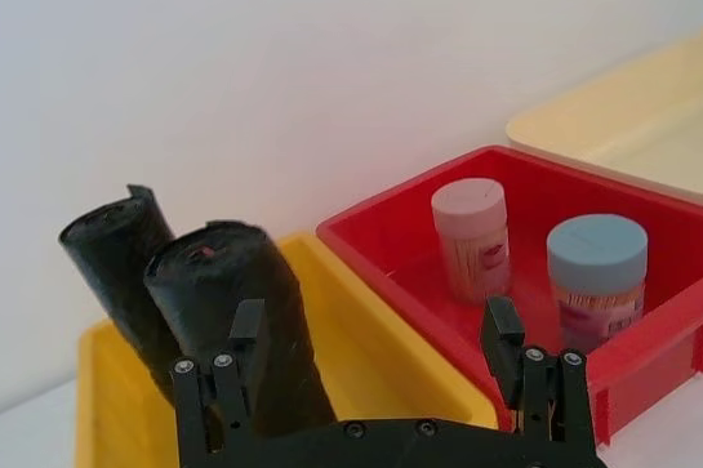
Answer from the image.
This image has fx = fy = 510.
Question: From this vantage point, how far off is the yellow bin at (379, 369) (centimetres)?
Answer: 34.2 cm or so.

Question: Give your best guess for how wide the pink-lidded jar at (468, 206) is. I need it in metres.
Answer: The pink-lidded jar at (468, 206): about 0.048 m.

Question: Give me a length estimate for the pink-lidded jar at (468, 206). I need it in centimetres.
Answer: It's 9.1 cm long.

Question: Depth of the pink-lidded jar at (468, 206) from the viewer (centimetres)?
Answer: 35.4 cm from the camera.

